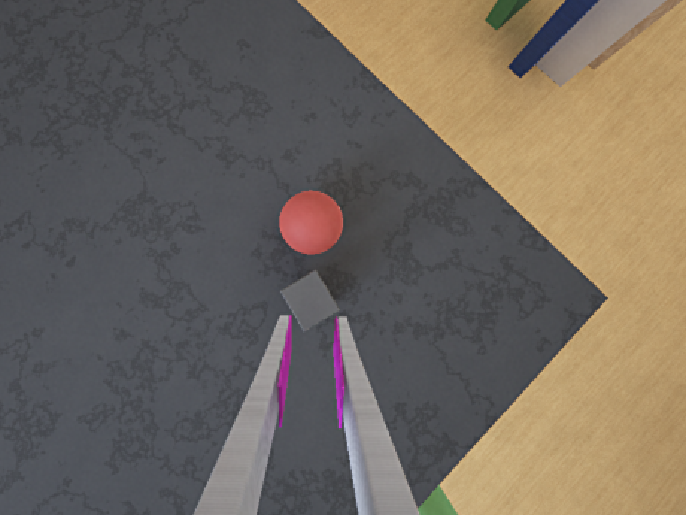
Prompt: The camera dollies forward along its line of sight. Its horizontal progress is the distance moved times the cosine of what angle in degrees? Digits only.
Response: 82

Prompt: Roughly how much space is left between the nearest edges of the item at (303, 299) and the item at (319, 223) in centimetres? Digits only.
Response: 1.6

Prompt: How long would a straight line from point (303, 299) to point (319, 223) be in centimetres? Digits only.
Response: 6.3

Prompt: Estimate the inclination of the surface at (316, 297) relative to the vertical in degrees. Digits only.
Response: 90

